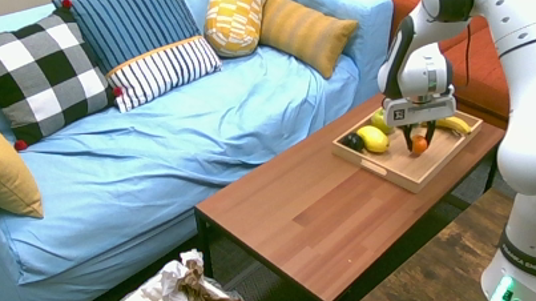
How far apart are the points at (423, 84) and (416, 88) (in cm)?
1.8
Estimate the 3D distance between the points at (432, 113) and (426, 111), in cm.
2.2
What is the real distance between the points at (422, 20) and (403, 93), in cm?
21.1
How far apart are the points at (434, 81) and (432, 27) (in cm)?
19.7
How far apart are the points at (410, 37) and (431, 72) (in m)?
0.159
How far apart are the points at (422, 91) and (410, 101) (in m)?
0.146
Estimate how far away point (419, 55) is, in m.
1.322
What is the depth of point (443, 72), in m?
1.262
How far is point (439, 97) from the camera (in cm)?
141.5
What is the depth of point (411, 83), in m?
1.258
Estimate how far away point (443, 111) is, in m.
1.448
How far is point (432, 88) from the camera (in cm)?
127.5
